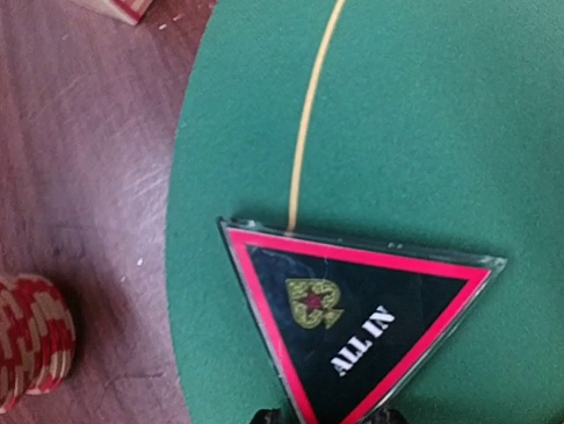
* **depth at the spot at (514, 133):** 3 in.
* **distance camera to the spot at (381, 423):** 3 in.
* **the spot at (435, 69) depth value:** 4 in.
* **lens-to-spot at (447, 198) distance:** 4 in.
